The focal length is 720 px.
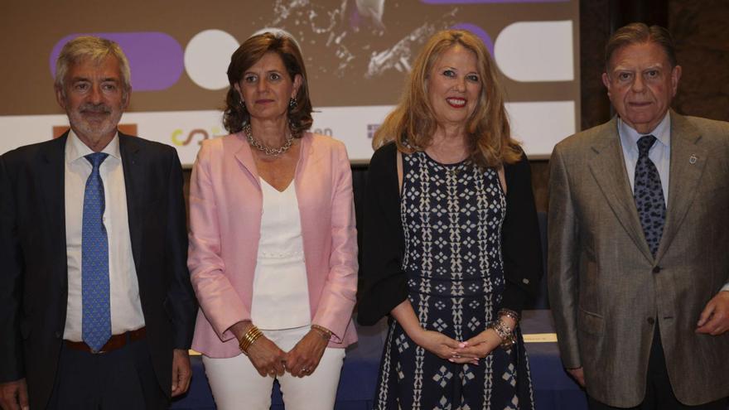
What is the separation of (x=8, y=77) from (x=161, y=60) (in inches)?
41.0

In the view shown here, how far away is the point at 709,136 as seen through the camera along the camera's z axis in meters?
2.27

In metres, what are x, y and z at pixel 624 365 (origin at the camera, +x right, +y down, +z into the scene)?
(0.80, 0.49, 2.22)

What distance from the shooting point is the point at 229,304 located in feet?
7.46

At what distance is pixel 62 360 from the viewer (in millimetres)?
2256

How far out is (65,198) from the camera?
227cm

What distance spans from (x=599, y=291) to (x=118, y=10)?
3915 millimetres

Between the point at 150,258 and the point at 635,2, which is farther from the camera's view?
the point at 635,2

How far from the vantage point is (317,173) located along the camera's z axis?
7.93 ft

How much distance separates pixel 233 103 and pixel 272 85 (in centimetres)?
21

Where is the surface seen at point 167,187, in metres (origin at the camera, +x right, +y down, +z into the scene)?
(-0.66, -0.06, 2.41)

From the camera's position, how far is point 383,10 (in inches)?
194

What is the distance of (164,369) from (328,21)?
316 cm

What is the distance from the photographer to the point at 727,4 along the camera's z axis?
17.5ft

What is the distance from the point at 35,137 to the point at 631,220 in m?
4.17

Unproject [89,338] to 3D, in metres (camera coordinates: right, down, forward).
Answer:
(-0.85, 0.41, 2.23)

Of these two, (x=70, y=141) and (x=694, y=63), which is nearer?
(x=70, y=141)

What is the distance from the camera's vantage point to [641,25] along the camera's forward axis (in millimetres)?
2312

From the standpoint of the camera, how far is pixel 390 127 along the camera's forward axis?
245 cm

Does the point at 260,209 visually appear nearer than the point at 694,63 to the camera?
Yes

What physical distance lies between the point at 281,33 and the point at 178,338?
1.08 meters
